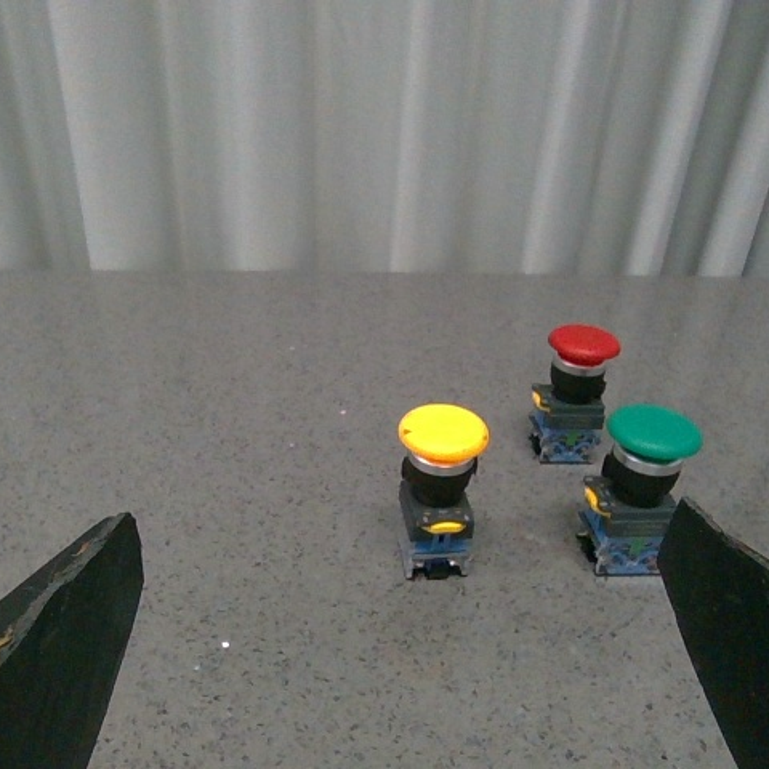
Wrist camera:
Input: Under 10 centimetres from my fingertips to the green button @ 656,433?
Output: no
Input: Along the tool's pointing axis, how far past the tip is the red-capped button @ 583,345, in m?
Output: ~0.24 metres
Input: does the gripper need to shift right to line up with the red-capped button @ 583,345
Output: yes
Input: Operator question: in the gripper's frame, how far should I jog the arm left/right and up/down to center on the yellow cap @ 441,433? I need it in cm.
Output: right: 4 centimetres, then down: 8 centimetres
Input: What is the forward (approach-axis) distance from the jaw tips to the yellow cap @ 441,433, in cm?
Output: ~15 centimetres
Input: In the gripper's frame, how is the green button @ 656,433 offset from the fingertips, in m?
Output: right: 0.13 metres, then down: 0.08 metres, then forward: 0.15 metres
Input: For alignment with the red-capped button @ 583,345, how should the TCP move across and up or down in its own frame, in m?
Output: right: 0.13 metres, then down: 0.08 metres
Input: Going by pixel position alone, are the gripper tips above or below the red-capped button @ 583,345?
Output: below
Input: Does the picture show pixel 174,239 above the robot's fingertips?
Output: yes
